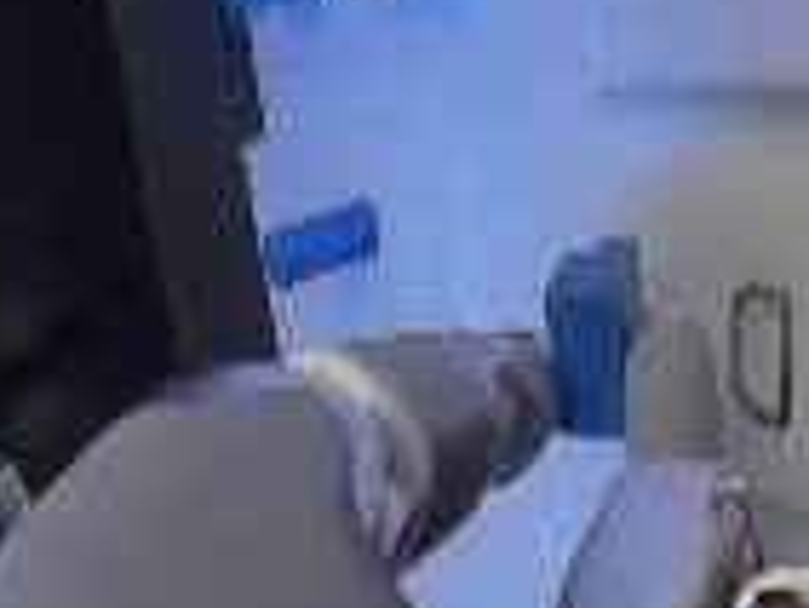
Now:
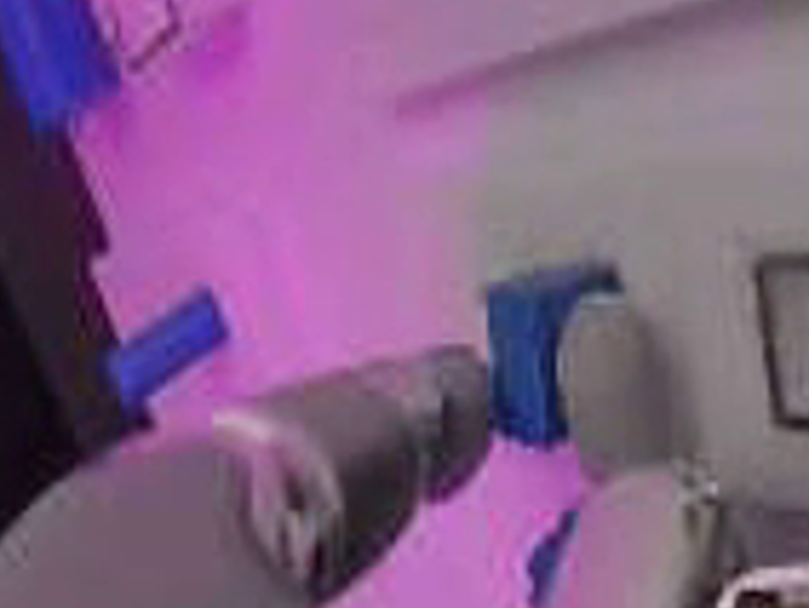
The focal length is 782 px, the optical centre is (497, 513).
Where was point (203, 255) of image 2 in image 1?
[372, 170]
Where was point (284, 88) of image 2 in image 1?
[498, 42]
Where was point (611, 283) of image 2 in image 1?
[784, 313]
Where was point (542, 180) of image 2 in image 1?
[737, 202]
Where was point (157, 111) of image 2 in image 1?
[355, 24]
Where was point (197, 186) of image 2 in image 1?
[382, 105]
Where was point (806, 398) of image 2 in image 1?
out of view
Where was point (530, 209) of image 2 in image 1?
[720, 224]
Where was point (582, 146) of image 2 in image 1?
[781, 183]
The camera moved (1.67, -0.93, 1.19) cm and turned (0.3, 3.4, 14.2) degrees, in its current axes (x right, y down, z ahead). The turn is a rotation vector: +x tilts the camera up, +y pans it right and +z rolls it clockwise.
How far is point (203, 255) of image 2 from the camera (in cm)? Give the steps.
Match in image 1: (372, 170)
Lens distortion: too large to triangulate
Estimated depth ≈ 23.4 cm
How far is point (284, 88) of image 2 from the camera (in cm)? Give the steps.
Match in image 1: (498, 42)
Lens distortion: too large to triangulate
Estimated depth ≈ 17.1 cm
